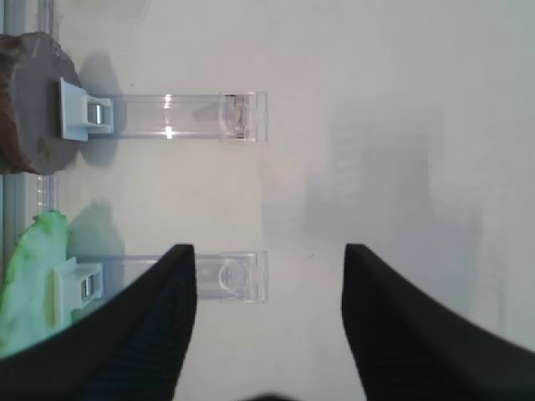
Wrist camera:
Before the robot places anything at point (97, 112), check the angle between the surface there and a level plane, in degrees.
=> ~79°.
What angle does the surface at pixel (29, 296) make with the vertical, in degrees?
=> ~5°.
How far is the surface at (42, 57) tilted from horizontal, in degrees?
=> ~89°.
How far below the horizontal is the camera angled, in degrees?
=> ~86°.
